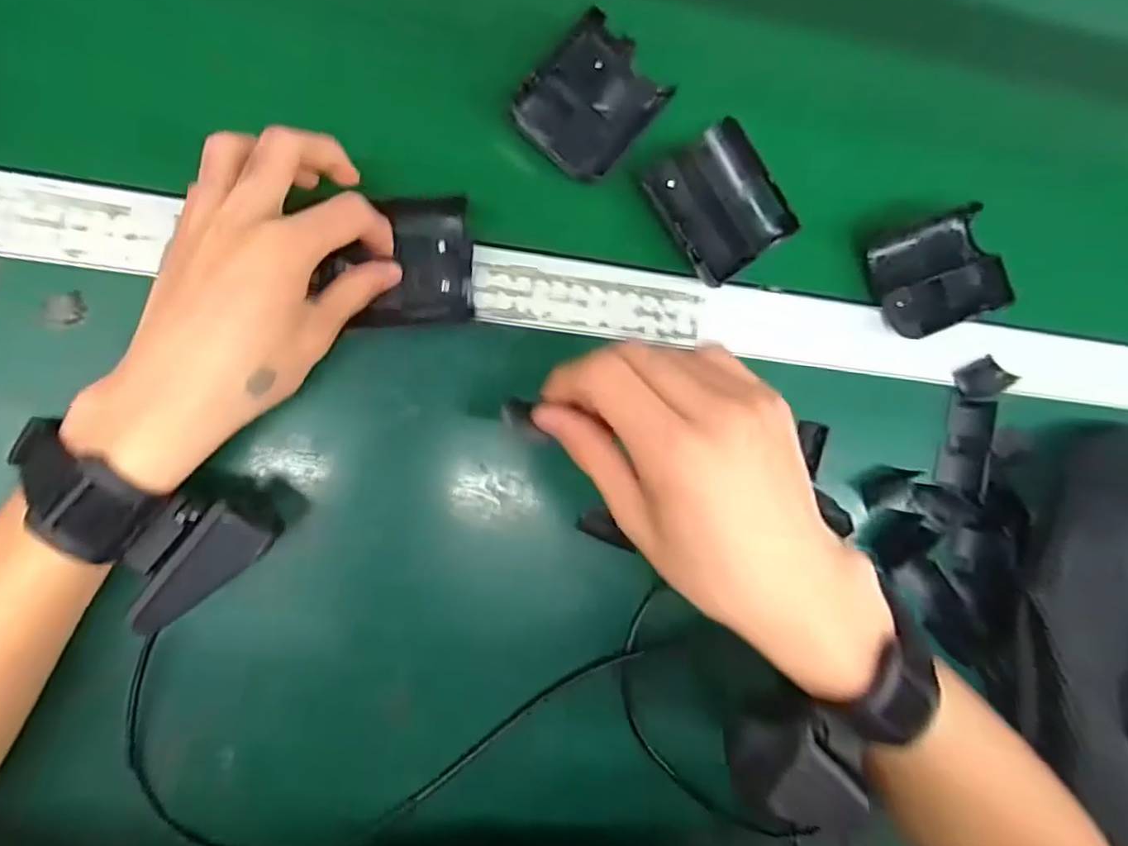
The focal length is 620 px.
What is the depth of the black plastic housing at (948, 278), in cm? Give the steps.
Opposite edges: (874, 301), (997, 255)
True span ≈ 8.1 cm
Span in the image = √((997 - 874)² + (301 - 255)²) = 131 px
Depth = focal length · true span / span in the image = 620 · 8.1 / 131 = 38.3 cm
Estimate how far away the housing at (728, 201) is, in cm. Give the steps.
Opposite edges: (678, 148), (753, 261)
True span ≈ 7.9 cm
Span in the image = √((753 - 678)² + (261 - 148)²) = 136 px
Depth = focal length · true span / span in the image = 620 · 7.9 / 136 = 36.0 cm
